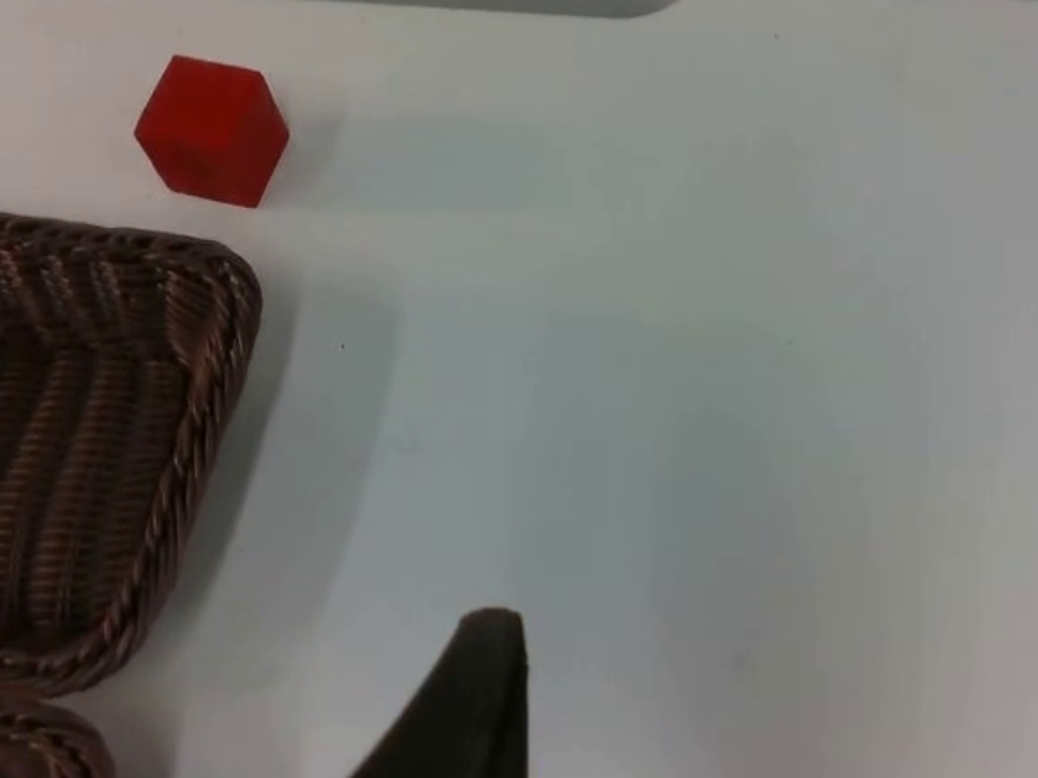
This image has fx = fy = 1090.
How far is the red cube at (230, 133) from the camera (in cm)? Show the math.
Actual size ≈ 6.9 cm
Edge pixels: (142, 114), (284, 146)
Apparent size = √((284 - 142)² + (146 - 114)²) = 146 px
Depth = focal length · actual size / apparent size = 1090 · 6.9 / 146 = 51.5 cm
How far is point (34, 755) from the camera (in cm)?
39.0
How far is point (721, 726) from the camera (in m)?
0.43
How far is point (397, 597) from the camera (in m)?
0.47
